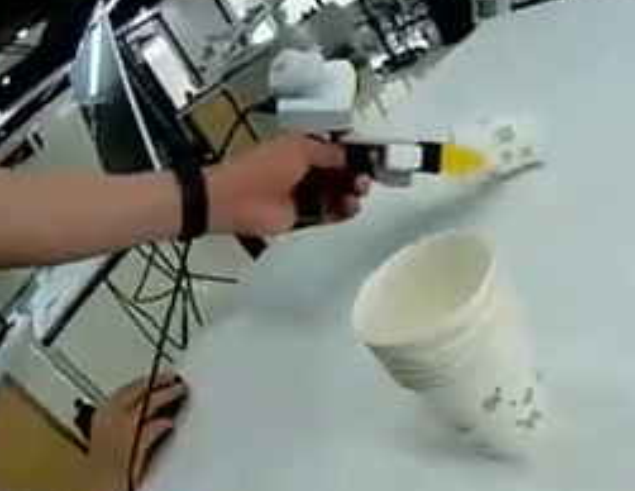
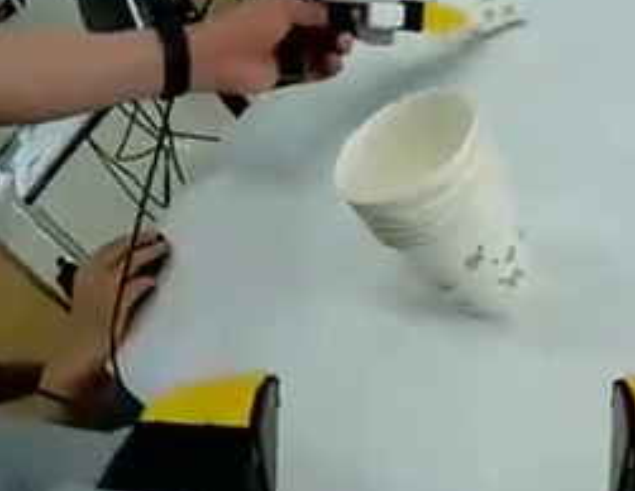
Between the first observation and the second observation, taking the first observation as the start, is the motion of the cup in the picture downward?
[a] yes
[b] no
b
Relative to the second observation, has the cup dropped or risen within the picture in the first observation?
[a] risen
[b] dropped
b
